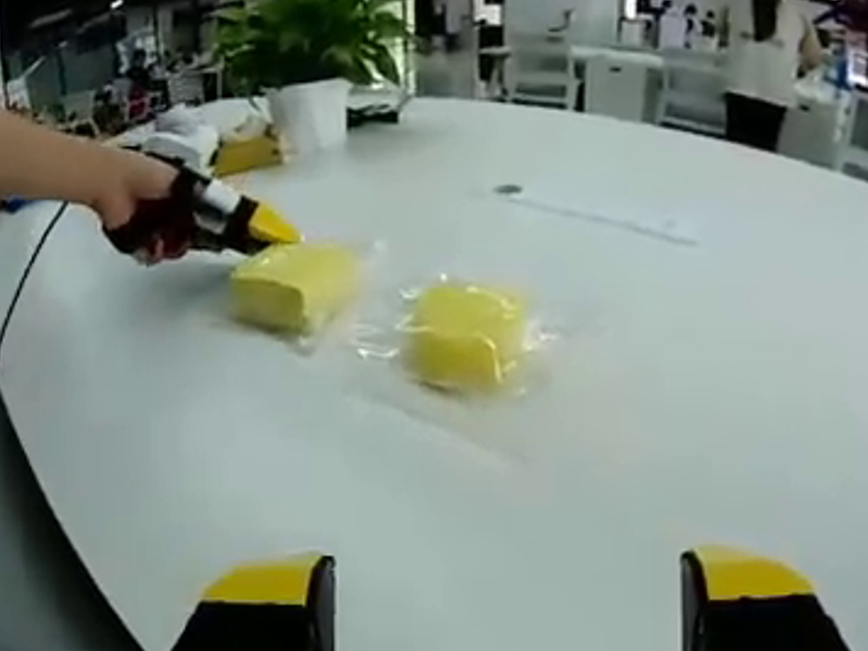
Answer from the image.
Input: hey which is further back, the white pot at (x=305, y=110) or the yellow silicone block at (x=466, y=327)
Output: The white pot is the more distant one.
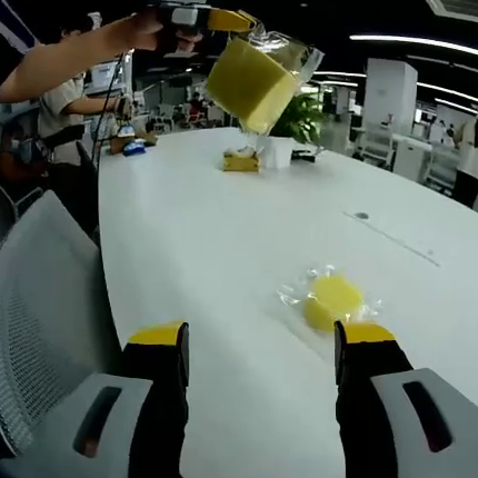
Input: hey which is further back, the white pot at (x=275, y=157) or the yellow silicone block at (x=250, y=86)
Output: The white pot is the more distant one.
